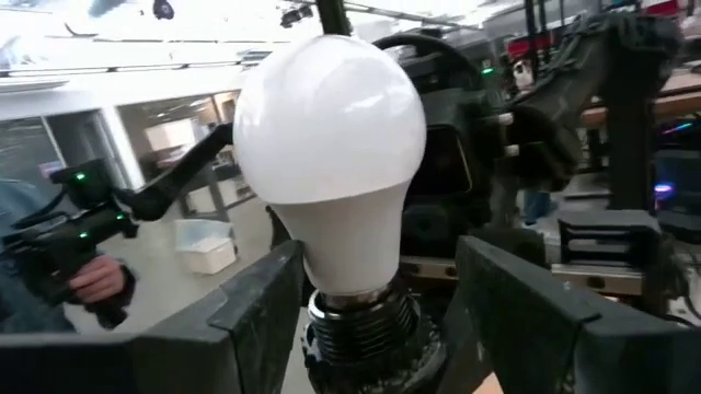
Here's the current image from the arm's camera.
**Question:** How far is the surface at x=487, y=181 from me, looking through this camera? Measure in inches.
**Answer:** About 7.0 in.

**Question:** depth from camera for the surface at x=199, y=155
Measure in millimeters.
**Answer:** About 590 mm.

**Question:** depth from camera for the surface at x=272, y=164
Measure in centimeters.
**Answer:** About 9.1 cm.

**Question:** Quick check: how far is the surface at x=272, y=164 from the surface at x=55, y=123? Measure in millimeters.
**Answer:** About 5215 mm.

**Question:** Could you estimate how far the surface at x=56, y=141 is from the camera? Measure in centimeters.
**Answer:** About 402.1 cm.

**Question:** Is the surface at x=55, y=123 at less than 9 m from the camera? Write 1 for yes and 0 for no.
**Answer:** 1

